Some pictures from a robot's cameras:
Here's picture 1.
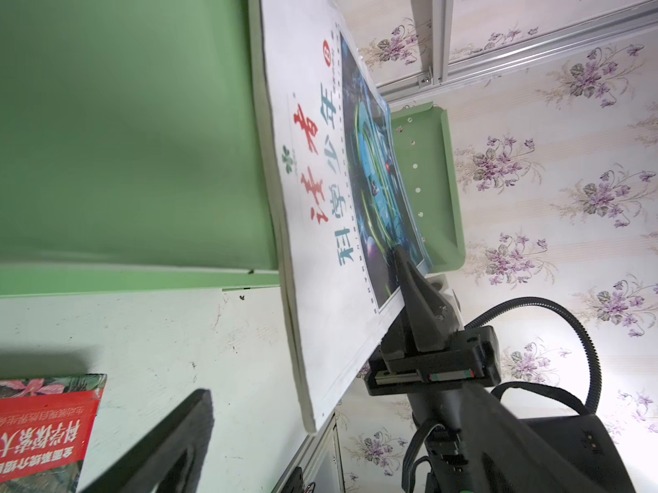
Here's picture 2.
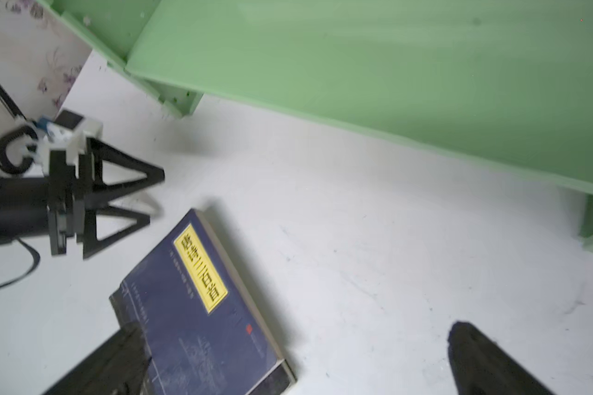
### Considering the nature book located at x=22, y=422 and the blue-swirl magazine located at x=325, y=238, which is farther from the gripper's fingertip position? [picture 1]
The nature book.

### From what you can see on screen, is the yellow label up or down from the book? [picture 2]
Up.

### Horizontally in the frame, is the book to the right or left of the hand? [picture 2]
Left.

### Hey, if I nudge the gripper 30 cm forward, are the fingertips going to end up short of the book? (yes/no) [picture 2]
No.

